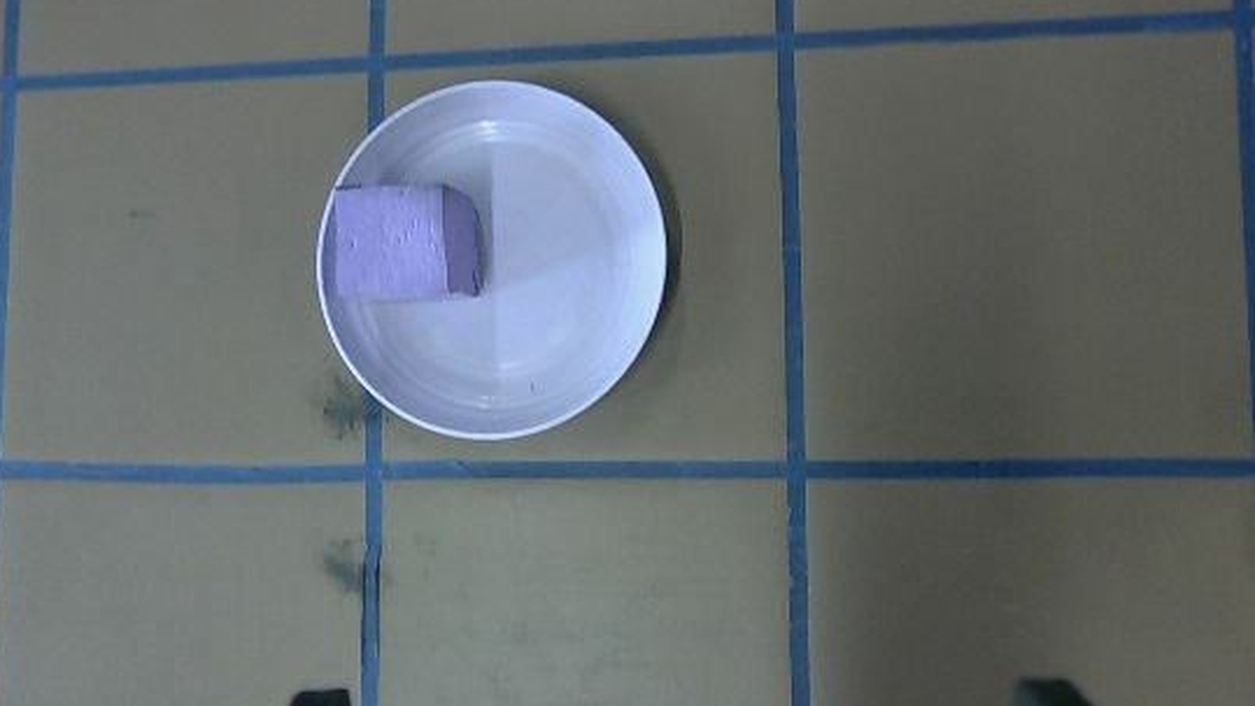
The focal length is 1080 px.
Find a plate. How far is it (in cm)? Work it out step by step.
Location: (559, 322)
Opposite edges: (492, 82), (492, 439)
Size in the image = 439 − 82 = 357 px
Actual size ≈ 19.9 cm
Distance = focal length × actual size / size in the image = 1080 × 19.9 / 357 = 60.2 cm
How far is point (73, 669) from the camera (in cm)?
63.3
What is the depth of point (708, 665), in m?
0.585
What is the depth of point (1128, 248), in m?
0.575
